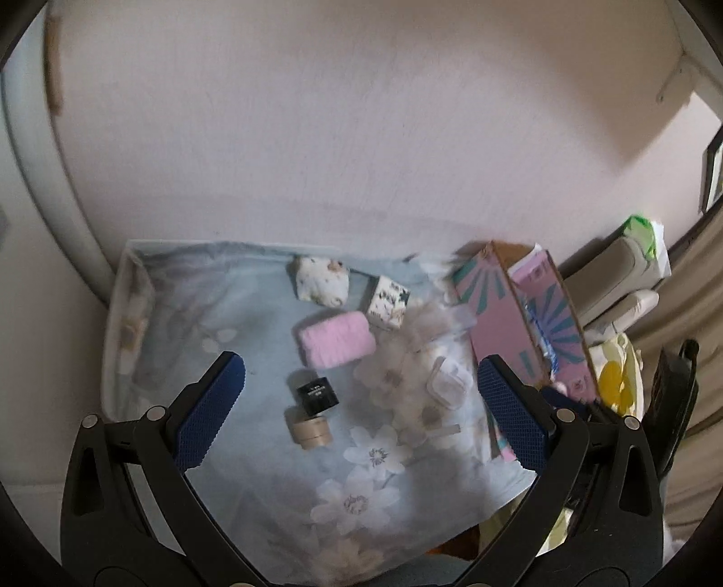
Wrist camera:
How much farther than the tan roll located at x=312, y=431 is the pink box located at x=520, y=316 from the camera (centimetres)? No need to be exact. Leave out the unit.
5
Checking: how far is the black jar located at x=317, y=394 from my camera right now (centimetres)? No need to be exact. Leave out the unit.
28
I'm trying to tell which is farther from the camera, the blue flower cloth located at x=217, y=316 or the point at x=252, y=90.
blue flower cloth located at x=217, y=316
Kindly provide the distance between the point at x=318, y=221 and the black jar located at x=317, y=394. (Unit: centimetres) No need to be exact. Leave out the unit.
19
